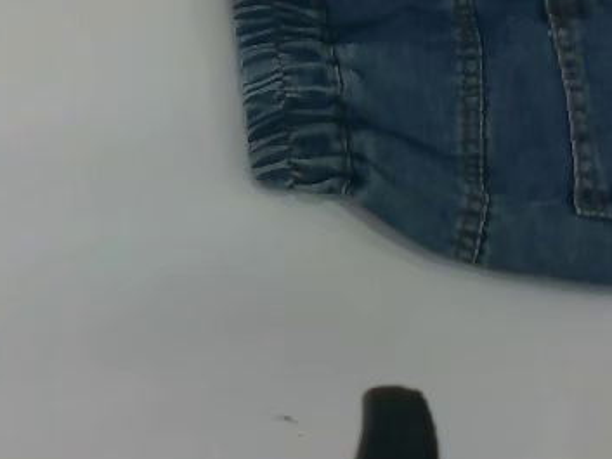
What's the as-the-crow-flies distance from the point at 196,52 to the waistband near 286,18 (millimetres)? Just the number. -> 52
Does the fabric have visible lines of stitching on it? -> Yes, several stitched seams run along the fabric.
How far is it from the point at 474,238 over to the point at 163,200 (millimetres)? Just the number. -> 135
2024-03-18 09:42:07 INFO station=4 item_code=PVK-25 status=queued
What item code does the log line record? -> The log line records the item code PVK-25.
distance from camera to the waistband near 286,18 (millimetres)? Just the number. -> 479
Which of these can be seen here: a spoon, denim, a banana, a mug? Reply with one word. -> Denim
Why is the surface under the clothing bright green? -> It's not green, it's whitish grey.
